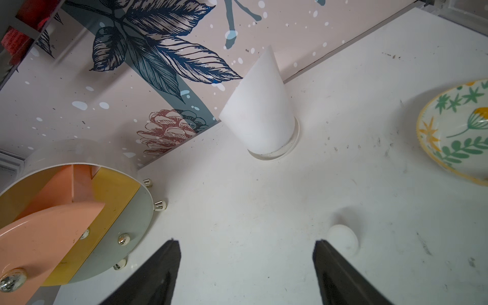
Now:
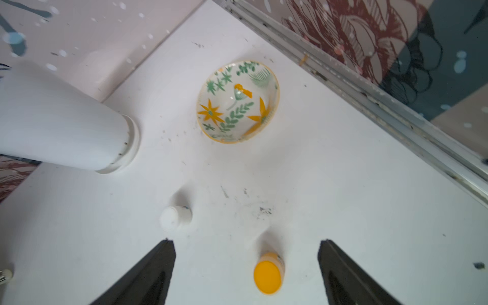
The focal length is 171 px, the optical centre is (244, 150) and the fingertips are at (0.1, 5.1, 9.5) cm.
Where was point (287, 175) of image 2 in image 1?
out of view
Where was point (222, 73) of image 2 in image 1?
[469, 89]
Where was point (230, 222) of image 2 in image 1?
[433, 294]
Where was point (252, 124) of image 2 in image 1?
out of view
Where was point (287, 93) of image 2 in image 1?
out of view
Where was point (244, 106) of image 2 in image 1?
[484, 140]
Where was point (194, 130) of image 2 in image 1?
[374, 148]
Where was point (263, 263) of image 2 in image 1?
out of view
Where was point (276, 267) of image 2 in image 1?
out of view
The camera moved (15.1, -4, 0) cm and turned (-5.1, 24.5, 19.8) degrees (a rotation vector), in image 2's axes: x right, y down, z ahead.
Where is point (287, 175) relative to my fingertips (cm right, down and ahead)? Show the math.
In image 1: out of view, so can't triangulate
Depth by eye: about 24.6 cm
Right of the camera: about 6.1 cm
Down from the camera: about 3.3 cm
Offset = (right, down, depth) - fingertips = (6.1, 3.3, 24.6) - (0.1, 5.1, 9.5) = (6.0, -1.8, 15.1) cm
Would the fingertips close on that exact spot? no
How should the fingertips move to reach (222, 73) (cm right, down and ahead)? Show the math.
In image 1: (469, 89)
Lens distortion: small
Corrected for the turn = (469, 89) rotated by (5.1, -24.5, -19.8) degrees = (318, 49)
Parallax in x = 318 - 222 = 96 px
Pixels from centre = 318 - 244 = 74 px
Depth = (focal length * move right - pixels from centre * move ahead) / parallax = (171 * 15.1 - 74 * 0) / 96 = (2582.1 - 0) / 96 = 2582.1 / 96 = 26.9 cm
Right of the camera: about -3.5 cm
Down from the camera: about -11.3 cm
Offset = (right, down, depth) - fingertips = (-3.5, -11.3, 26.9) - (0.1, 5.1, 9.5) = (-3.6, -16.4, 17.4) cm
Would the fingertips close on that exact spot? no
